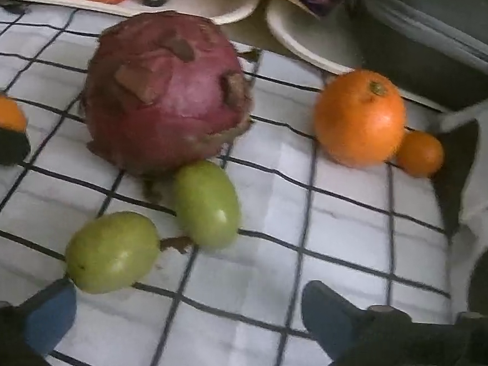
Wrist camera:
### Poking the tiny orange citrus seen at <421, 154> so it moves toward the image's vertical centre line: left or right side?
right

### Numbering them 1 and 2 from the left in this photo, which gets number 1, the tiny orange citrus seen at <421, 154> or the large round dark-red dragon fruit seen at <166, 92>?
the large round dark-red dragon fruit

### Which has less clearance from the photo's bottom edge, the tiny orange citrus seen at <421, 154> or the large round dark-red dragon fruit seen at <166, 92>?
the tiny orange citrus

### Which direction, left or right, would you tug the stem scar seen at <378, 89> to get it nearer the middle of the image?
left

